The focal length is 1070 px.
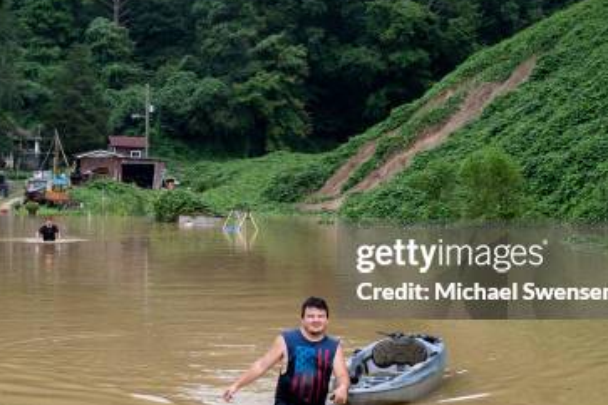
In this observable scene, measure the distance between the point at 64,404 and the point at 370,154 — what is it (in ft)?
154

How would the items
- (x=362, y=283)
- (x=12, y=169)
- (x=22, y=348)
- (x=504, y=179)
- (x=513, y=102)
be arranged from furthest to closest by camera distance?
(x=12, y=169) > (x=513, y=102) > (x=504, y=179) > (x=362, y=283) > (x=22, y=348)

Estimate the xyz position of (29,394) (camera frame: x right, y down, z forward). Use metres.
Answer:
(-2.93, 2.04, 11.35)

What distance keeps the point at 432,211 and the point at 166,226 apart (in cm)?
1178

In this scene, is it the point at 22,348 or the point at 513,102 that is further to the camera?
the point at 513,102

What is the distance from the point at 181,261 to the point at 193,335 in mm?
11790

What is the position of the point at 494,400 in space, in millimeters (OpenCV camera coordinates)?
(2012, 2093, 11545)

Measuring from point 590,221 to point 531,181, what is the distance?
6342 millimetres

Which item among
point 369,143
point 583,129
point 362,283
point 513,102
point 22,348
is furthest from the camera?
point 369,143

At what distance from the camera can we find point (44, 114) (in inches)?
2975

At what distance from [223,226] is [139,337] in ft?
91.3

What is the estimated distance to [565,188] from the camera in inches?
1467

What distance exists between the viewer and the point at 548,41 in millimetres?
52667

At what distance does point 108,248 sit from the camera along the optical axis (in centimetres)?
3154

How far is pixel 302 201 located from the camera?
57.5 m

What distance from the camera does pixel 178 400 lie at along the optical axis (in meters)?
11.3

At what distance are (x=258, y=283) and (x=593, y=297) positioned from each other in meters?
6.70

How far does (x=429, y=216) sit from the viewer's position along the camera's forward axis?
39501 mm

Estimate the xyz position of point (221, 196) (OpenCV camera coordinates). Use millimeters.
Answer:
(-4983, -356, 64808)

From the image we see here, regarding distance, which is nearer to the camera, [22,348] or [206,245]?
[22,348]

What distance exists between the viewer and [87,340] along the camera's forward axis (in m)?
15.0

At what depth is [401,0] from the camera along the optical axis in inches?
3135

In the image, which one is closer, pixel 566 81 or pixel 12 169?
pixel 566 81
